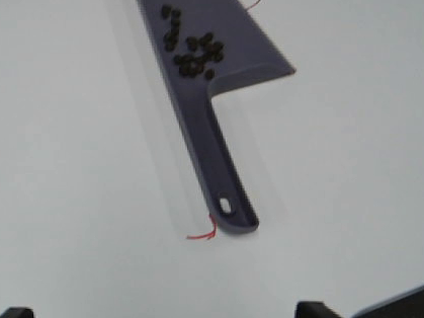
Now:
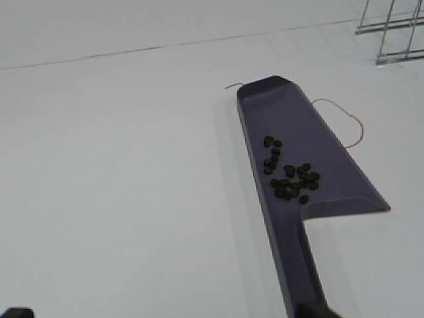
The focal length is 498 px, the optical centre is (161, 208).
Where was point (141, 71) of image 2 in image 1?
out of view
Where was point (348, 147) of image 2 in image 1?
[250, 7]
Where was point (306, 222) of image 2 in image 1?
[213, 99]
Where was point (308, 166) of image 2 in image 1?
[210, 36]
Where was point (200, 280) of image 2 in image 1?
[113, 177]
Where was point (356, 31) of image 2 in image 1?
out of view
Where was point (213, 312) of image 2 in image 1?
[130, 209]
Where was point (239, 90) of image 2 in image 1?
out of view
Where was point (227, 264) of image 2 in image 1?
[138, 157]
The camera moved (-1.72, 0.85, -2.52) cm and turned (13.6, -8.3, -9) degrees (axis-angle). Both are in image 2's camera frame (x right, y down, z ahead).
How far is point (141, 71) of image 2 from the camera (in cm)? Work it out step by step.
In image 1: out of view, so can't triangulate
Depth by eye ≈ 62.5 cm
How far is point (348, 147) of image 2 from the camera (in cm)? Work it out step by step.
In image 1: (250, 7)
Lens distortion: small
With the camera's turn undone = (250, 7) rotated by (-13.6, 8.3, 9) degrees = (340, 150)
Disparity in x = 340 - 348 = -8 px, too small to triangulate
Depth by eye ≈ 51.0 cm
